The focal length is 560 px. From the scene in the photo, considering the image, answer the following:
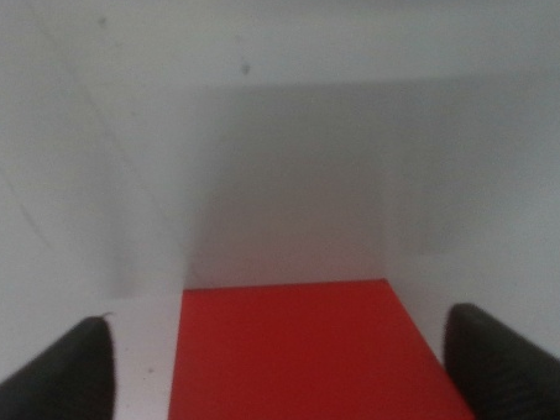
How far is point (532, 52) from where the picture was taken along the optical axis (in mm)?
133

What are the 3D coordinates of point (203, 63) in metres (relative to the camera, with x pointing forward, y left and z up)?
(0.122, 0.017, 0.032)

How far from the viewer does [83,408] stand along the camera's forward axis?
3.87 inches

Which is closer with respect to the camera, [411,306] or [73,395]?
[73,395]

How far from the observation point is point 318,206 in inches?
5.36

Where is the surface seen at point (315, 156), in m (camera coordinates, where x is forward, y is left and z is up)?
(0.132, -0.008, 0.013)

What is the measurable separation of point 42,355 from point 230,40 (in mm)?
74

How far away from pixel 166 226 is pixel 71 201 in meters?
0.022

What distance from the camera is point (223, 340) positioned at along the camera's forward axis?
4.69 inches

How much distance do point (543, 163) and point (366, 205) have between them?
0.150 ft

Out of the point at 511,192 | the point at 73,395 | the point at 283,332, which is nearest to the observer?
the point at 73,395

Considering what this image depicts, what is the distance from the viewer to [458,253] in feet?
0.479

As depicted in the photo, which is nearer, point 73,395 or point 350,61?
point 73,395

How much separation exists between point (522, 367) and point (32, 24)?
0.112m

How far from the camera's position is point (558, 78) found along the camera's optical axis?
0.136 metres

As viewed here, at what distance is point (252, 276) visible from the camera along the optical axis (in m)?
0.139

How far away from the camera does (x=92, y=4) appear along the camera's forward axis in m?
0.115

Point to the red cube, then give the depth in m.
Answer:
(312, 358), 0.114 m
